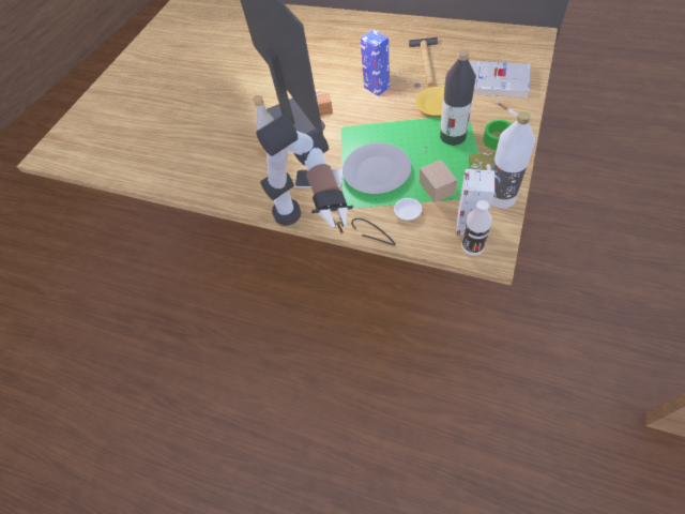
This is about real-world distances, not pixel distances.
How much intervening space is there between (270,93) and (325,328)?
1.05 meters

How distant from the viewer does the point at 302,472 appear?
1.81 m

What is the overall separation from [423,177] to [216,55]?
1.13 m

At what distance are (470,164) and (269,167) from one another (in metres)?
0.66

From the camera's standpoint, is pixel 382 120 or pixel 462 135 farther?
pixel 382 120

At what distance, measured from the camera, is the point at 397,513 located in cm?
170.0

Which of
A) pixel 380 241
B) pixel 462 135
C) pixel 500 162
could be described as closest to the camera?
pixel 500 162

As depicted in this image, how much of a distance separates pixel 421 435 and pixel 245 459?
28.20 inches

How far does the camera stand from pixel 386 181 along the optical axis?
1.46 metres

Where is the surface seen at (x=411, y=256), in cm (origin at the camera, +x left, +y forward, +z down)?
(-19.7, 131.0, -0.2)

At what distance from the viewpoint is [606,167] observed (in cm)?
245.4

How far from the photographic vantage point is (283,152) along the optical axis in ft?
3.59

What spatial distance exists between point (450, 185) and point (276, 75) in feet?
2.15

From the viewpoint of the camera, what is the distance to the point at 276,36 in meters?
1.34

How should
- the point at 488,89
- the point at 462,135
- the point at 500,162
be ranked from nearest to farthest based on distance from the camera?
1. the point at 500,162
2. the point at 462,135
3. the point at 488,89

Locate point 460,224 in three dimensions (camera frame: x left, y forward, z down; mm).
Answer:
(-332, 1286, -92)

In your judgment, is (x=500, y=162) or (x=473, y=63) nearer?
(x=500, y=162)

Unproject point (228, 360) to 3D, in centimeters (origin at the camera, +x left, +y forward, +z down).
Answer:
(52.1, 209.5, 47.2)

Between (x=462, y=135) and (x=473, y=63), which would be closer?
(x=462, y=135)

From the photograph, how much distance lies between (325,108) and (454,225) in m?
0.66

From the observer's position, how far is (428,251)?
1.31 meters

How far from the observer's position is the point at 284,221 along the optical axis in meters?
1.39

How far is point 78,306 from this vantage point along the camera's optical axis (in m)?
2.34
